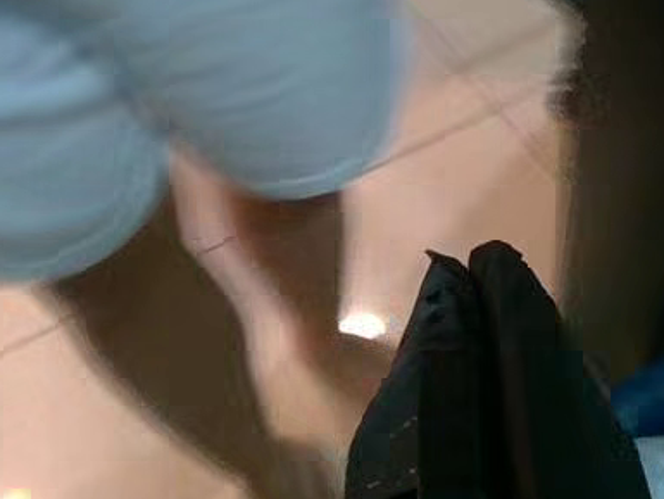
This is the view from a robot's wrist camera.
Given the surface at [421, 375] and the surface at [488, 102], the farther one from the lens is the surface at [488, 102].
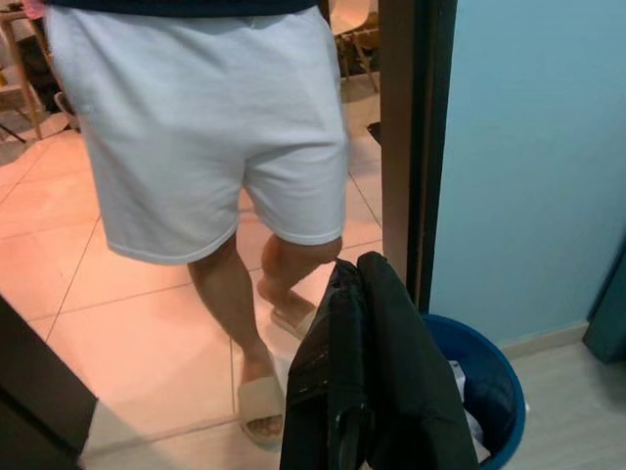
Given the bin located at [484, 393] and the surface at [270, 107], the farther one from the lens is the bin located at [484, 393].
